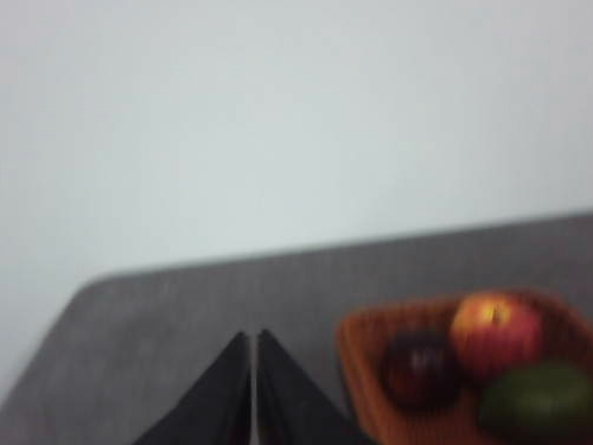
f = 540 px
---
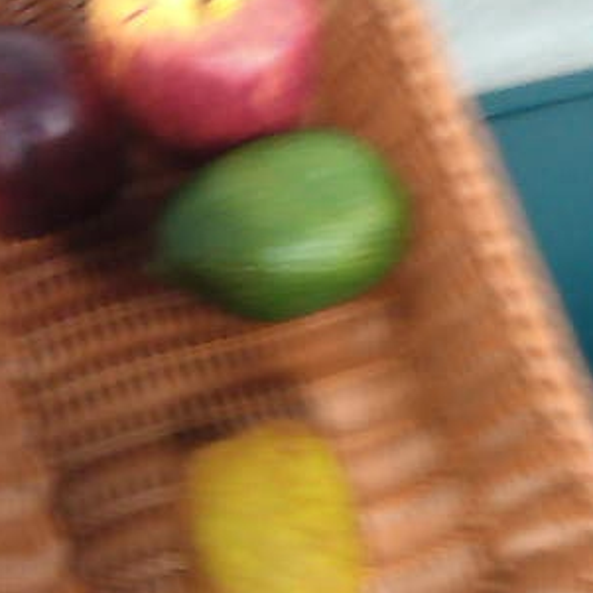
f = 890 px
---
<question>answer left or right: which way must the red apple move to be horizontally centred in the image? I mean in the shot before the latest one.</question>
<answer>Left.</answer>
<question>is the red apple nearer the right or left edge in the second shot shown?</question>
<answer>Left.</answer>
